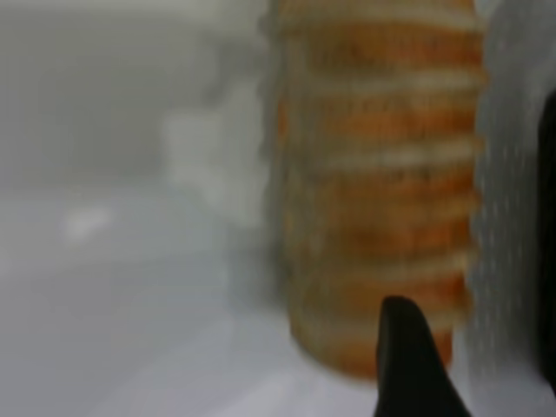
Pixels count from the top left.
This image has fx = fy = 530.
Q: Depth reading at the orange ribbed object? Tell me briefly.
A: Its depth is about 15.0 centimeters.
